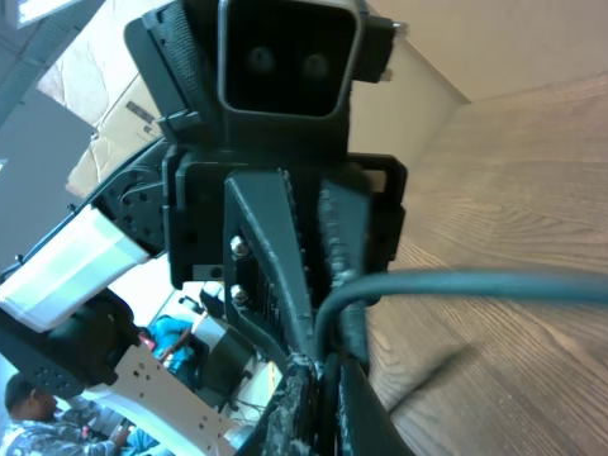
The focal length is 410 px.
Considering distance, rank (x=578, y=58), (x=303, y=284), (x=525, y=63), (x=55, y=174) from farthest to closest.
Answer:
(x=55, y=174), (x=525, y=63), (x=578, y=58), (x=303, y=284)

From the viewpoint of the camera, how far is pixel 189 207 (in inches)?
6.41

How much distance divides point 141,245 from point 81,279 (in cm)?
8.7

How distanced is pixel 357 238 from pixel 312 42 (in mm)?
67

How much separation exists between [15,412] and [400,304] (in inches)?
82.71

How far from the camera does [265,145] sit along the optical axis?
16.6 centimetres

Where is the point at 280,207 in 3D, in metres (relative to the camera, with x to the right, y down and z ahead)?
(-0.007, -0.007, 0.137)

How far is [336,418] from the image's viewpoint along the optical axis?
7.5 centimetres

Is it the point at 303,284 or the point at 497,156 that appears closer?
the point at 303,284

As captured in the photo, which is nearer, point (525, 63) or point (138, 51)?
point (138, 51)

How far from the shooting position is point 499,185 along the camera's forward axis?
0.652m

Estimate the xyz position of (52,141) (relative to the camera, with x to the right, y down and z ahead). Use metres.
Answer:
(-2.017, -0.700, 3.461)

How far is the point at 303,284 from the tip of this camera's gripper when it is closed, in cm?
3.2

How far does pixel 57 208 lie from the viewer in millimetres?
3537

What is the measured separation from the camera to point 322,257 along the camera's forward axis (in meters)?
0.136

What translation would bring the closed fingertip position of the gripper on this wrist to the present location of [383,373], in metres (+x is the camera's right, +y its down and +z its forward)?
(0.114, 0.187, 0.526)

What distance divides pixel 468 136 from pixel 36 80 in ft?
11.986

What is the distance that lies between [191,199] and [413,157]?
0.976 meters

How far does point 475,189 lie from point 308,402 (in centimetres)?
71.7

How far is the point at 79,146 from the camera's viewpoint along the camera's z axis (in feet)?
11.500

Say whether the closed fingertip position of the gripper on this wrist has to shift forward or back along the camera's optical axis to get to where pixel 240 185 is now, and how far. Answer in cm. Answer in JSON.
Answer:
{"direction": "forward", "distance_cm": 4.9}

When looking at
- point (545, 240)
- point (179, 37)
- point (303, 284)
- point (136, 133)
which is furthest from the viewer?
point (136, 133)

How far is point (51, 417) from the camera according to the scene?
209.0 cm

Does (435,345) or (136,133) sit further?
(136,133)

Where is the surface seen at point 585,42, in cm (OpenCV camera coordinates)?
(40.9, -26.9, 55.9)

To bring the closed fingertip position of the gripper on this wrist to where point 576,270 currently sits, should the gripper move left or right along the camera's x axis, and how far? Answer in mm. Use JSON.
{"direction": "right", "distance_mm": 288}

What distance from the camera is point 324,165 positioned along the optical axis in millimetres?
158
